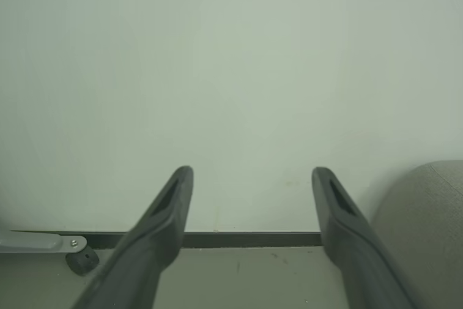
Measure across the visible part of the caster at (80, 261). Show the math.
Physical span ≈ 6.2 cm
Edge pixels: (69, 267), (97, 255)
Span in the image = √((97 - 69)² + (267 - 255)²) = 30 px
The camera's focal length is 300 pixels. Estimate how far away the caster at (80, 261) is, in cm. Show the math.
Depth = focal length · physical span / span in the image = 300 · 6.2 / 30 = 62.0 cm
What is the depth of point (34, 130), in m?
0.52
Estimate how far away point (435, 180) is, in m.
0.61
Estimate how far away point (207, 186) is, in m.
0.66
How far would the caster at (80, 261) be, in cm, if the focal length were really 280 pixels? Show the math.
Depth = focal length · physical span / span in the image = 280 · 6.2 / 30 = 57.9 cm
